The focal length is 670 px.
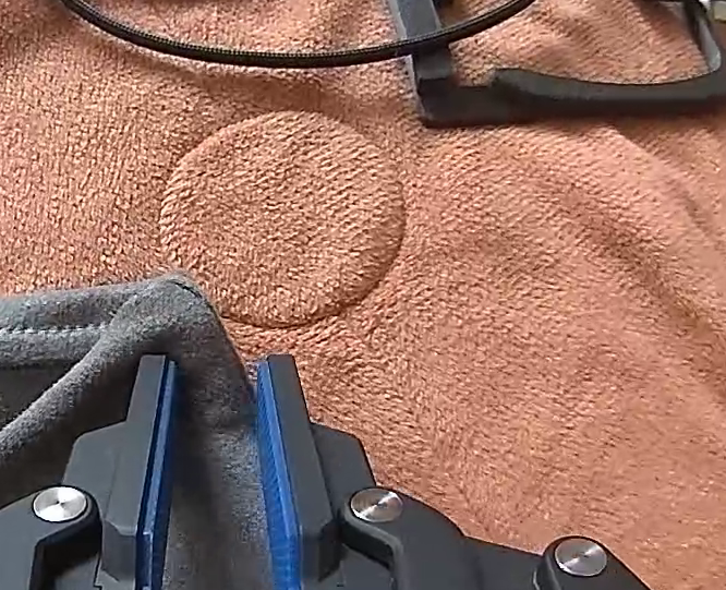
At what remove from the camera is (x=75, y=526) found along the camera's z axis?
0.071 m

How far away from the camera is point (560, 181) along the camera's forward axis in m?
0.154

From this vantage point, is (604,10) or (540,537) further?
(604,10)

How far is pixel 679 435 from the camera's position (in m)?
0.134

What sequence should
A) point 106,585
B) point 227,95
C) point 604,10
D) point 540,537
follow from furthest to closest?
point 604,10 > point 227,95 > point 540,537 > point 106,585

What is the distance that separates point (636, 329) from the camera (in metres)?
0.143

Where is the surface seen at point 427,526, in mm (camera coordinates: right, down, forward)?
(9, 29, 80)

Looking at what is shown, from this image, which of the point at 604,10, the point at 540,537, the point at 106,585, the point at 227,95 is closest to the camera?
the point at 106,585

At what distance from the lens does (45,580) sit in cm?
6.4

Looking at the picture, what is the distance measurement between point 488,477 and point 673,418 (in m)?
0.045

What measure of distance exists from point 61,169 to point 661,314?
0.140 meters

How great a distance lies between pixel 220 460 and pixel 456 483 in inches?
1.80

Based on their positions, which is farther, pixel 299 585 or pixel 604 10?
pixel 604 10

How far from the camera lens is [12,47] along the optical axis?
0.143 meters

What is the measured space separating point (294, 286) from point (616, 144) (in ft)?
0.290

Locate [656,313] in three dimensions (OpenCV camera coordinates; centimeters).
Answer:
(6.8, 0.6, 14.5)

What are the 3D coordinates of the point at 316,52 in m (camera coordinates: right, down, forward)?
(-0.010, -0.056, 0.151)

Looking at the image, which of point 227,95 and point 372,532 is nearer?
point 372,532

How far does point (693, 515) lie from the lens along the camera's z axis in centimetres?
12.8

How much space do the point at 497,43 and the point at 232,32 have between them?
0.070 metres

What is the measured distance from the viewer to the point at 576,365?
0.453 feet

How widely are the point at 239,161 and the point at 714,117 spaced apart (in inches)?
5.32

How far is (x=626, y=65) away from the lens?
0.172m
